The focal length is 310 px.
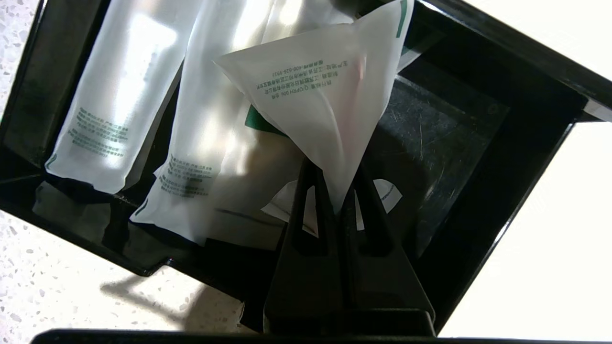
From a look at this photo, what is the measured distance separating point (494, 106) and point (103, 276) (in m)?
0.232

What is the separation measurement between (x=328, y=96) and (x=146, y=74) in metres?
0.094

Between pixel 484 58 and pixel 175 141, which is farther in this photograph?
pixel 175 141

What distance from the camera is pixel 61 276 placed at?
181 millimetres

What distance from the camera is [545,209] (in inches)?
6.74

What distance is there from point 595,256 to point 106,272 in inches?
10.99

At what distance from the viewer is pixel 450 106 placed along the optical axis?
0.503 feet

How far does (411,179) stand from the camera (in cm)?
16.1

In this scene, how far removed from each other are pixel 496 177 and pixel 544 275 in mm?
81

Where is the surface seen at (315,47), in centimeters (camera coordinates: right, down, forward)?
(0.3, -4.4, 10.6)

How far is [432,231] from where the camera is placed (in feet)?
0.540

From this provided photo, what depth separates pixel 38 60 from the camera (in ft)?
0.422

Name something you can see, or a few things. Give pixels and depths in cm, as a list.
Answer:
- white toiletry packet (315,90): 10.7 cm

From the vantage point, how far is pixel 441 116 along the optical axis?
0.506ft

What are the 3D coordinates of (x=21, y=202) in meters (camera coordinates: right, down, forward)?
(-0.119, 0.012, 0.129)

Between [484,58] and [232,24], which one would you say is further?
[232,24]

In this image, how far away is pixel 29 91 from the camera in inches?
5.17
